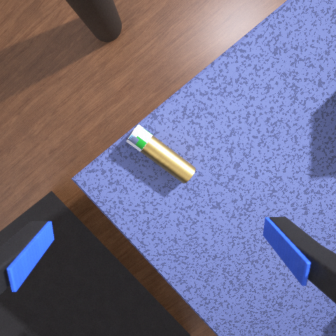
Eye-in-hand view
Need depth of the battery at pixel column 161, row 154 from the camera.
Answer: approximately 16.2 centimeters
Roughly how far is pixel column 291, row 327 from pixel column 155, row 281 in the actual scene?
Answer: approximately 76.6 centimeters
Pixel column 335, row 12 is how far from the camera?
Answer: approximately 16.0 centimeters
Is the gap between the camera and pixel column 251, row 159 smaller than 8 centimeters? True or false?
Answer: false
Estimate depth: pixel column 45, row 312.
Answer: approximately 50.5 centimeters
